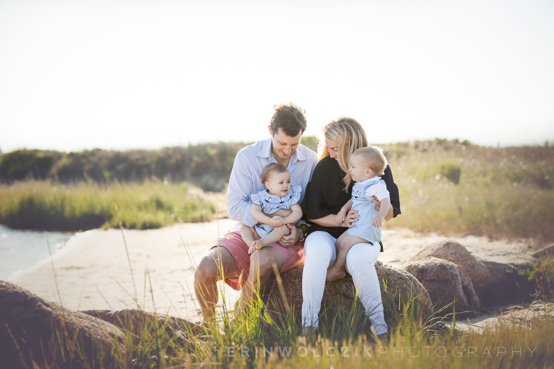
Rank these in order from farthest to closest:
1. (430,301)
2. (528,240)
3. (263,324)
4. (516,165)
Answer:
(516,165) → (528,240) → (430,301) → (263,324)

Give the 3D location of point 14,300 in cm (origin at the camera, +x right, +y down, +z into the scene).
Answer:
(-172, 76, 218)

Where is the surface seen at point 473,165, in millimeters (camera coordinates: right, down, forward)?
(7208, -712, 12219)

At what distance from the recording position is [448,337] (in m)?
2.17

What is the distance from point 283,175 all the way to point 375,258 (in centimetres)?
108

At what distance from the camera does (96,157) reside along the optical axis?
22.0 metres

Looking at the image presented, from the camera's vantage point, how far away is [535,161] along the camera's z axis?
13836mm

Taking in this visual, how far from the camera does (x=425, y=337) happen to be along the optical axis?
226 centimetres

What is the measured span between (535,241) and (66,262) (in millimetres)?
8940

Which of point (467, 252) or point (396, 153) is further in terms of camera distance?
point (396, 153)

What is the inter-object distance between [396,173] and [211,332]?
1122cm

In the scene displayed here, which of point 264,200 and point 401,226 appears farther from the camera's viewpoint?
point 401,226

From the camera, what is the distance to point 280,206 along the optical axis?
314 centimetres

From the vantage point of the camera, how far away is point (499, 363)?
201 centimetres

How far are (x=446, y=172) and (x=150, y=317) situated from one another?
11.5 metres

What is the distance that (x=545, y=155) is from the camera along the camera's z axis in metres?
14.5

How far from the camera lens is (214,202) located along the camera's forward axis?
43.1ft

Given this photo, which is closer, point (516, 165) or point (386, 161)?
point (386, 161)

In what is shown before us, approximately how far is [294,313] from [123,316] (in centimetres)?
142

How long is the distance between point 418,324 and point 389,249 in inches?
154

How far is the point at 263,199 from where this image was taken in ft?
10.4

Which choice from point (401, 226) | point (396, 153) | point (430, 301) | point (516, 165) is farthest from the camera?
point (396, 153)

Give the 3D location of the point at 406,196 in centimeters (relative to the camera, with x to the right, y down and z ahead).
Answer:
(386, 37, 988)
